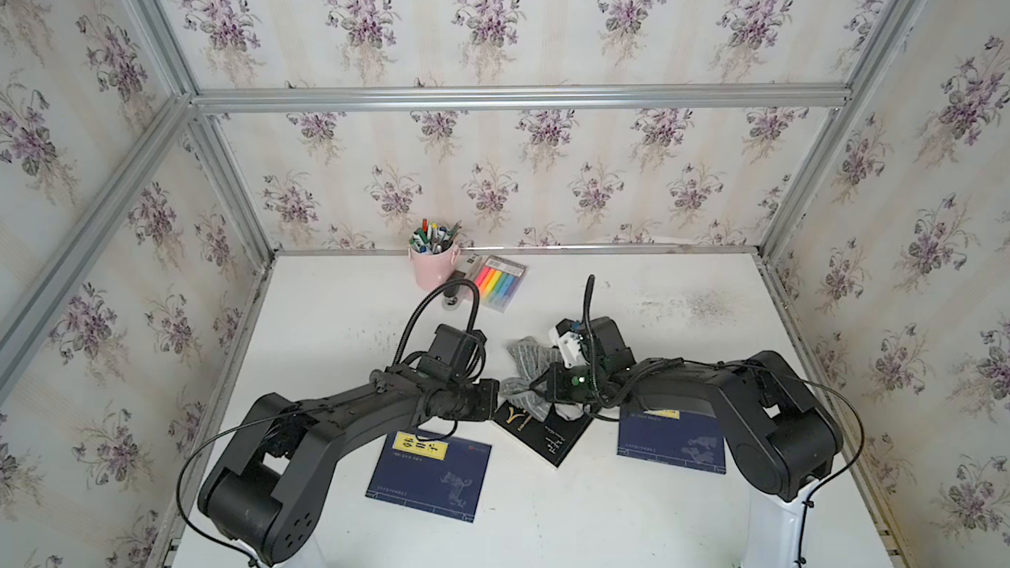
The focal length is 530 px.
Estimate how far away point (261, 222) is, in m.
1.203
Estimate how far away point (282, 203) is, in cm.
117.4
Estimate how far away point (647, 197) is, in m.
1.199
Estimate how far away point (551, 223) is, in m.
1.244
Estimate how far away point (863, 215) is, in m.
0.981
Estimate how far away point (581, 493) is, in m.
0.883
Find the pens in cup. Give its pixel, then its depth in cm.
(431, 238), 112.7 cm
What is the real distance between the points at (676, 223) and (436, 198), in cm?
56.1
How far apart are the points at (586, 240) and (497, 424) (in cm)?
54.4
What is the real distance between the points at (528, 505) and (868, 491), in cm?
59.1
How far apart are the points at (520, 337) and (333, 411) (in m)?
0.582
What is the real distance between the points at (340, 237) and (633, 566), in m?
0.918
